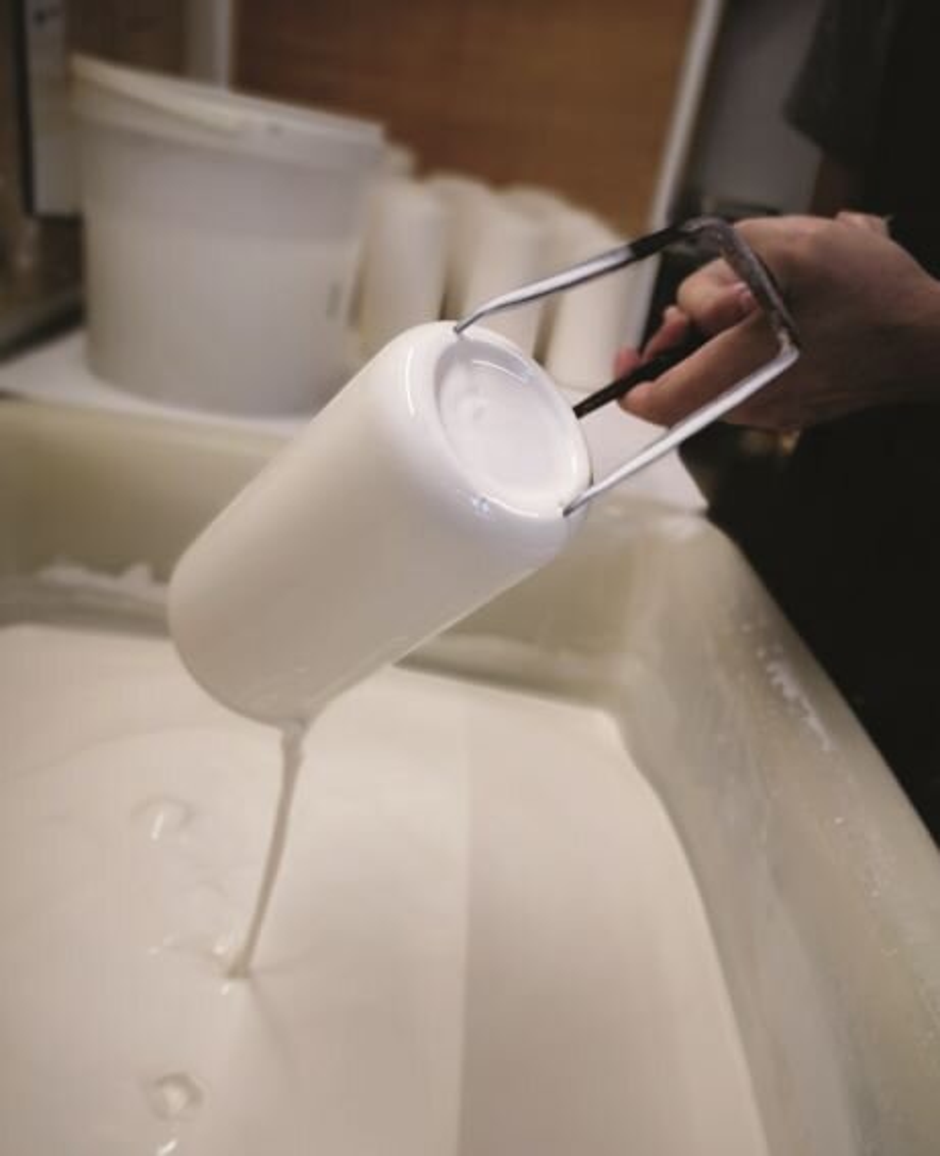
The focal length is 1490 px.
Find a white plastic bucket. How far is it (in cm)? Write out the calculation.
Position in the image: (217, 241)
Edges: (151, 74), (278, 412)
Span in pixels = √((278 − 151)² + (412 − 74)²) = 361 px
Physical span ≈ 27.4 cm
Distance = focal length × physical span ÷ span in pixels = 1490 × 27.4 ÷ 361 = 113.1 cm
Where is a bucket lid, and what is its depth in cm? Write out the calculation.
Position in the image: (223, 117)
Edges: (76, 84), (382, 149)
Span in pixels = √((382 − 76)² + (149 − 84)²) = 313 px
Physical span ≈ 22.3 cm
Distance = focal length × physical span ÷ span in pixels = 1490 × 22.3 ÷ 313 = 106.2 cm
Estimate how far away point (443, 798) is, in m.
1.060
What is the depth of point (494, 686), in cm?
121.2
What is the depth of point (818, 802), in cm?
85.6
